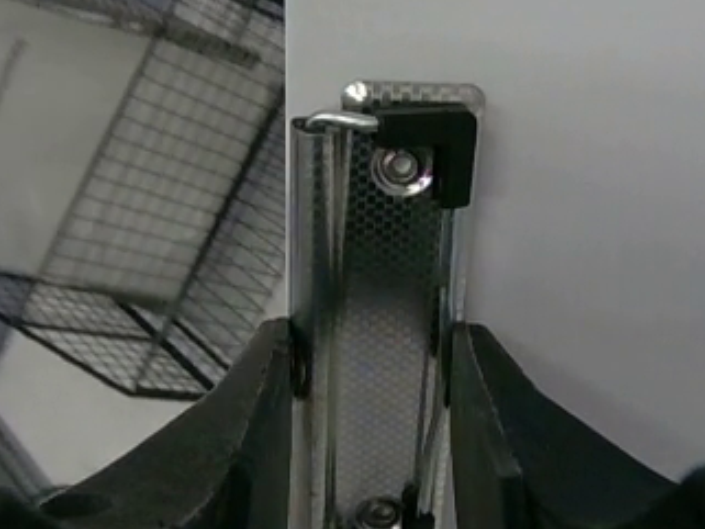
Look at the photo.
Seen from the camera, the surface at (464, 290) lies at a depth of 0.150 metres.
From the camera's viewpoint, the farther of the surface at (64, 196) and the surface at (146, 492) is the surface at (64, 196).
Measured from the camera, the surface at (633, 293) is 0.152 metres away.
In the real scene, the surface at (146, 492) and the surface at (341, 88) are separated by 0.076 metres, point to point.
